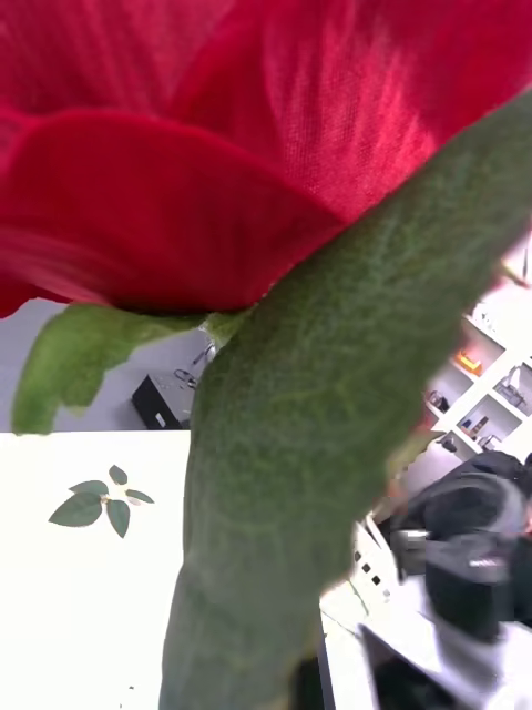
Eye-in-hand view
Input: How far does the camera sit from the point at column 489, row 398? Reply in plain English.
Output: The point at column 489, row 398 sits about 516.2 cm away.
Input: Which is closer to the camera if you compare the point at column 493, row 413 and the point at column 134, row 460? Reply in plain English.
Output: The closer one is the point at column 134, row 460.
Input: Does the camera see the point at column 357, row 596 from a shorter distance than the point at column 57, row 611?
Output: No.
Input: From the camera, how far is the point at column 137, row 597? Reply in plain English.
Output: 50.4 cm from the camera.
